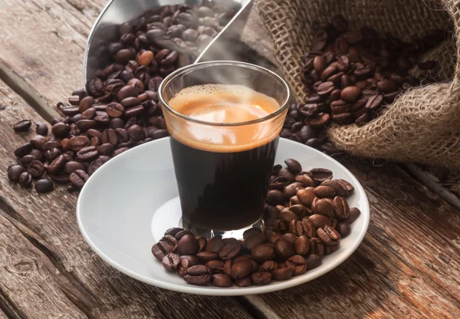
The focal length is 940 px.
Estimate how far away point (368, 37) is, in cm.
53.8
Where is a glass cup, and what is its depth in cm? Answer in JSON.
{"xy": [221, 146], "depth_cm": 40.4}
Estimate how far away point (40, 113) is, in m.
0.54
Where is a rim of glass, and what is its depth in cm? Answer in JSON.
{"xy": [221, 64], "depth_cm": 43.5}
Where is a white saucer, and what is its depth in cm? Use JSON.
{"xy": [152, 189], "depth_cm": 45.5}
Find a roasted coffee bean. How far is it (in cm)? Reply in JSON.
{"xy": [198, 275], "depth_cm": 39.2}
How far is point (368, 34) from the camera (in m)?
0.54
